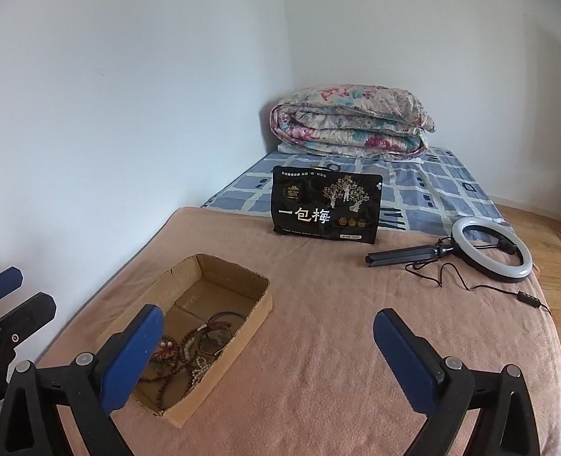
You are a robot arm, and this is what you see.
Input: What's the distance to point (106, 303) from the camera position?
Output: approximately 0.410 meters
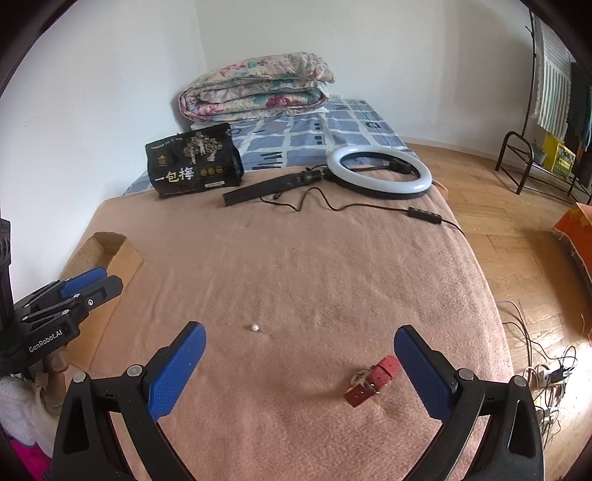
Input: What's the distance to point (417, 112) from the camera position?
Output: approximately 1.189 meters
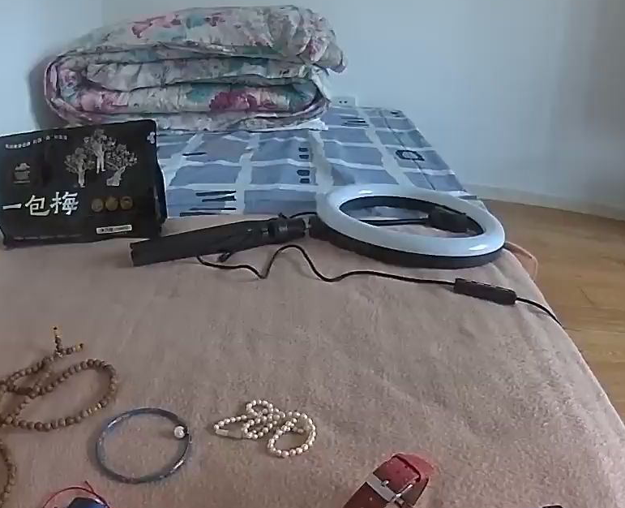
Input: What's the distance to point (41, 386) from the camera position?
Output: approximately 0.364 meters
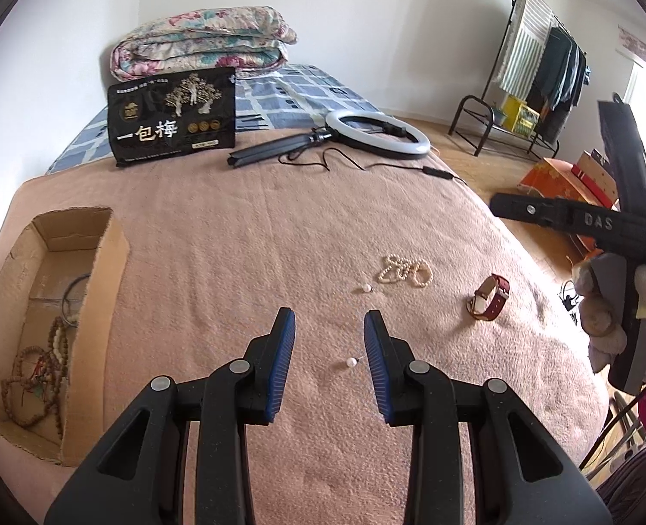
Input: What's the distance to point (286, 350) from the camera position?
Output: approximately 0.100 meters
